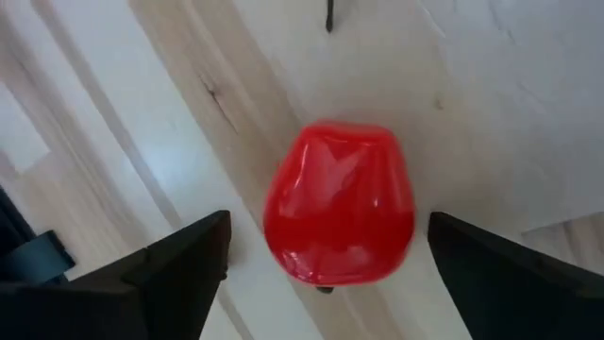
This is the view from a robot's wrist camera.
**Question:** Tell me if the glossy red fruit would slide into a 3 inches opening without touching the sides.
A: No B: Yes
**Answer:** B

**Question:** Estimate the camera's range to the glossy red fruit.
A: 2 inches B: 4 inches
**Answer:** B

